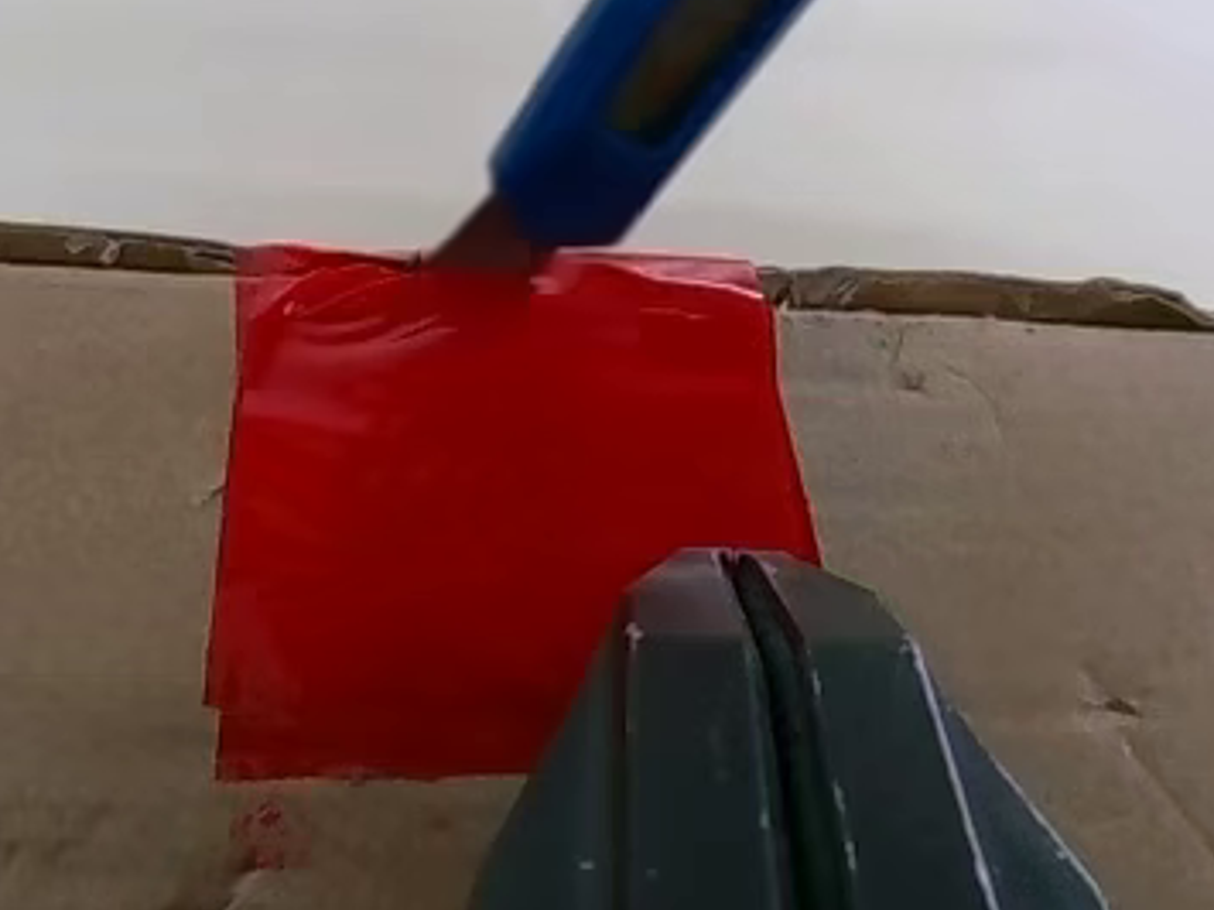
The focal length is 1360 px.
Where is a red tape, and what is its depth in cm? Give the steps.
Position in the image: (470, 453)
Opposite edges: (227, 512), (812, 528)
Apparent size = √((812 - 227)² + (528 - 512)²) = 585 px
True size ≈ 4.6 cm
Depth = focal length · true size / apparent size = 1360 · 4.6 / 585 = 10.7 cm
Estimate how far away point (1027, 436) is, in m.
0.122
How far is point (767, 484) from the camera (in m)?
0.112
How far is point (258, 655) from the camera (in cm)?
9.6
